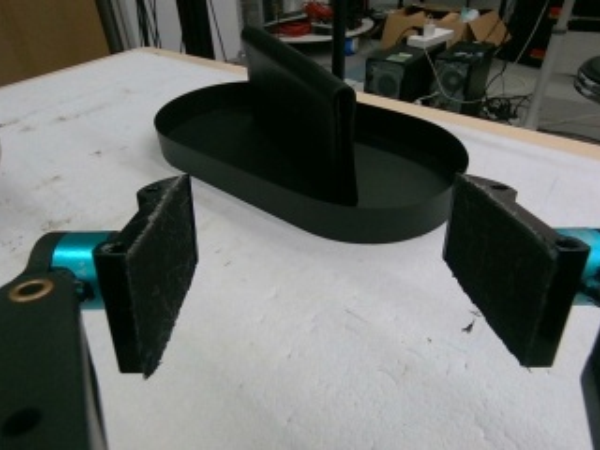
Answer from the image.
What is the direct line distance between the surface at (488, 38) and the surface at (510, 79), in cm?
approx. 29.2 centimetres
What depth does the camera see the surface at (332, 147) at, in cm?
approx. 27.1 centimetres
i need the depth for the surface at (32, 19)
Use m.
approx. 1.610 metres
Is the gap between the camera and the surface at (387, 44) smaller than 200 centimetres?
no
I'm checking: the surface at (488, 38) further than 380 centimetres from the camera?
no
